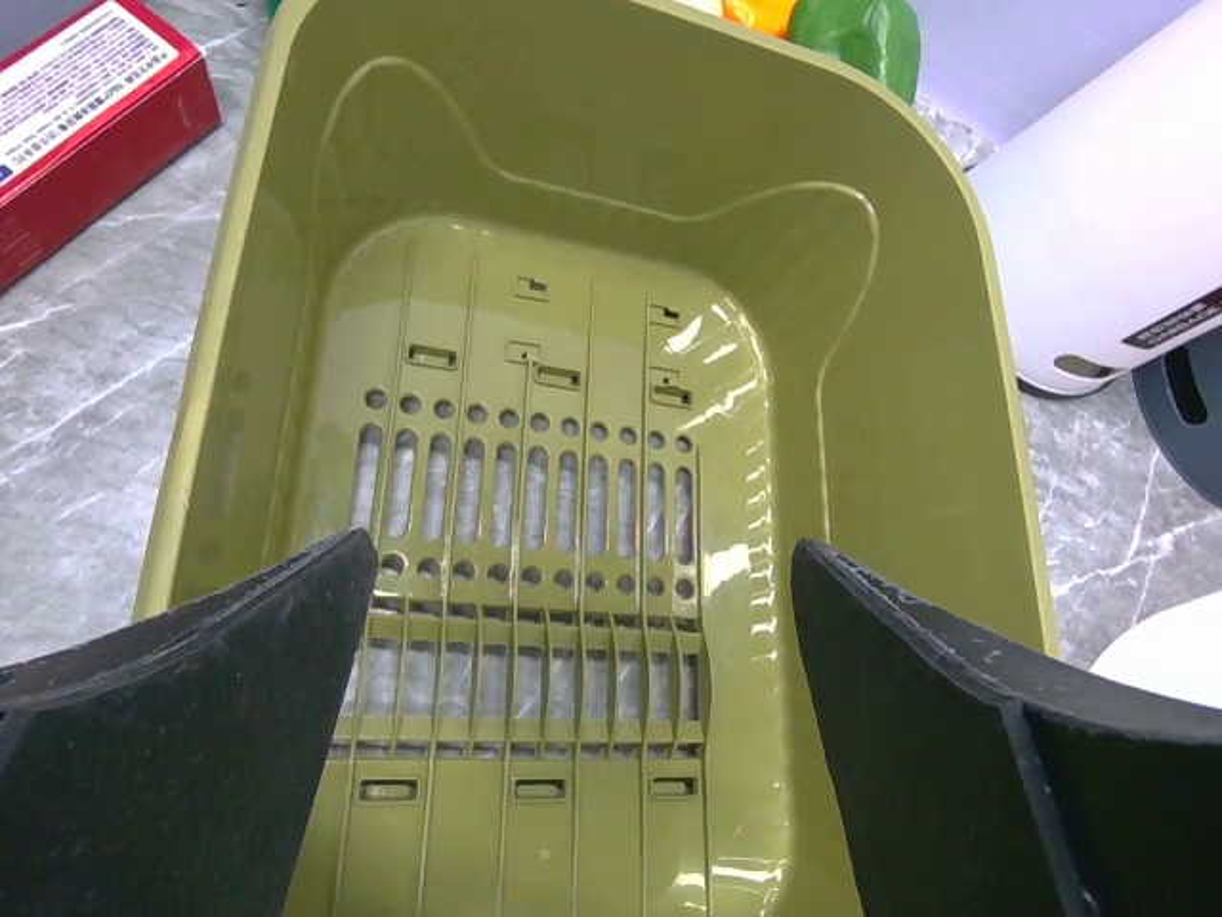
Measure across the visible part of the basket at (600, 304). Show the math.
Real size ≈ 27.9 cm
Edges: (170, 458), (1024, 458)
Apparent size = 1024 - 170 = 854 px
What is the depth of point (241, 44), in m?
0.398
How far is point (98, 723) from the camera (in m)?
0.071
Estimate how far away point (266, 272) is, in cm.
24.1
